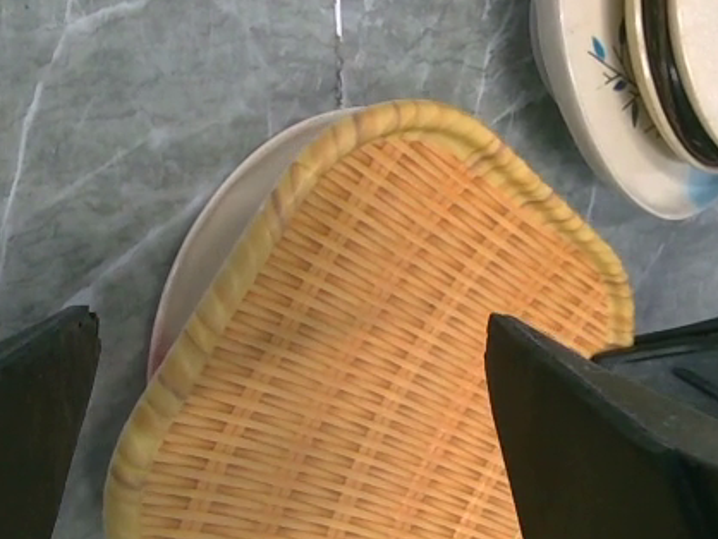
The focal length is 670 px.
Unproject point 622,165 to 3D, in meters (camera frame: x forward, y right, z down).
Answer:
(0.324, 0.124, -0.049)

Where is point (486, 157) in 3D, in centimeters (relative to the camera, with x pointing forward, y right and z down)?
(27.8, 5.2, -4.6)

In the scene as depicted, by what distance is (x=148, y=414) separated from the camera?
20.1 cm

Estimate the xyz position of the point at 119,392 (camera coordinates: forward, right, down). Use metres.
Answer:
(0.226, -0.082, 0.042)

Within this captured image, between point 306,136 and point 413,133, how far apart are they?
0.041 metres

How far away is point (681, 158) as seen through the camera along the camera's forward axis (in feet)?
1.085

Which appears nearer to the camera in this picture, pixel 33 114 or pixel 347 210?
pixel 33 114

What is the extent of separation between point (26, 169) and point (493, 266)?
19.2 centimetres

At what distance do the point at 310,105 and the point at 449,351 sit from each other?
4.70 inches

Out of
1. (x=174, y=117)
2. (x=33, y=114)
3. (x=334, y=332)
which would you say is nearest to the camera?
(x=33, y=114)

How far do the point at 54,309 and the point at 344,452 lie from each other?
4.67 inches

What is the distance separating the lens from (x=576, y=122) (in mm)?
302

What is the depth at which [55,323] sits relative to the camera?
127mm

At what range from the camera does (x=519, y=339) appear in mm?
129

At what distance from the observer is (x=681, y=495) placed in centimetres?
7.2

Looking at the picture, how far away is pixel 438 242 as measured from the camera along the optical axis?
0.284 meters

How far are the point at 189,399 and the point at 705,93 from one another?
0.259 meters

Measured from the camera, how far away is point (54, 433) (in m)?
0.122

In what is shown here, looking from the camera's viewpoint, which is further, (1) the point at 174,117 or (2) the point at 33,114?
(1) the point at 174,117

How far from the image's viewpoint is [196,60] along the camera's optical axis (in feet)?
0.779

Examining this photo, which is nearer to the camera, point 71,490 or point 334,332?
point 71,490

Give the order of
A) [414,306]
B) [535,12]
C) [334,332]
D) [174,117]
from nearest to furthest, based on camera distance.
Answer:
[174,117] → [334,332] → [414,306] → [535,12]

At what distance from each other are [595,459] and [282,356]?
0.513 ft
